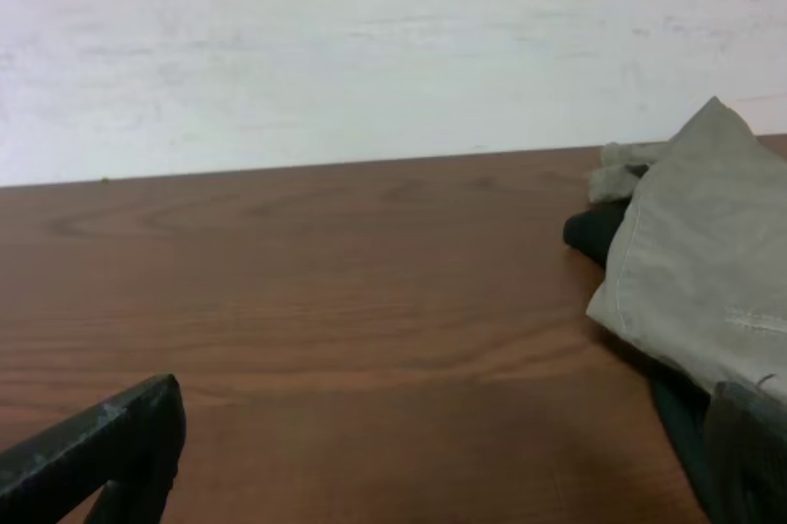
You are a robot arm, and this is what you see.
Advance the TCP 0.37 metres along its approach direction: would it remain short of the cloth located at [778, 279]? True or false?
False
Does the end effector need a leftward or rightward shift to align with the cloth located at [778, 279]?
right
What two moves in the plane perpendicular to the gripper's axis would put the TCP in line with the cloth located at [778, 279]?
Right 0.182 metres; down 0.075 metres
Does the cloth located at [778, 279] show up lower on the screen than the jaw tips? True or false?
False
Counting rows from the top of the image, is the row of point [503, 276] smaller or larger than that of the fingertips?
Smaller
